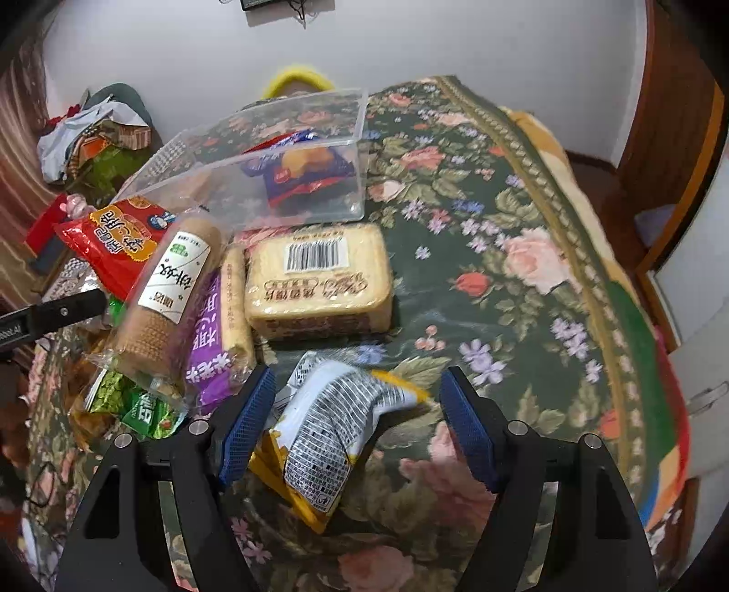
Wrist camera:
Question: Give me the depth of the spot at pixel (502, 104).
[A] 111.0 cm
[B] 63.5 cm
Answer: A

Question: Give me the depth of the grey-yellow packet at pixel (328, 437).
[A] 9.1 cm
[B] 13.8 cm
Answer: A

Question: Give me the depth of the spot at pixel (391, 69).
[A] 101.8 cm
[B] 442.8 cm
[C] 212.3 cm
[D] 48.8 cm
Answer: A

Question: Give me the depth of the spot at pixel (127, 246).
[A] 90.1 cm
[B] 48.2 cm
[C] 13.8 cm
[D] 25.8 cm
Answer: C

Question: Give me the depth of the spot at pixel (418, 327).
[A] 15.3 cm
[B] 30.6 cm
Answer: A

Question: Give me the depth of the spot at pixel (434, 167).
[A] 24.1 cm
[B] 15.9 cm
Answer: A

